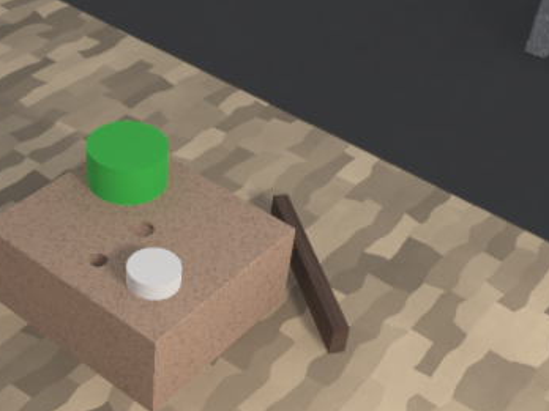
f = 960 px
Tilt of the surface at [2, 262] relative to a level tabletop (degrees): 90
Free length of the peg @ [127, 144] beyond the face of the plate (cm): 2
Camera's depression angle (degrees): 40
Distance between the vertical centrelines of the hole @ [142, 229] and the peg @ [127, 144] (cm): 4
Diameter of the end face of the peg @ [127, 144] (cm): 4
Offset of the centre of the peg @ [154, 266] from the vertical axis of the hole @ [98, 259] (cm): 3
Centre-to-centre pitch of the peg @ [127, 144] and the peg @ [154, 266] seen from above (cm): 8
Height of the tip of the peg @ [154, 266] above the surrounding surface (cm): 1
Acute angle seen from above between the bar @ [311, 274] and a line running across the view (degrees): 73
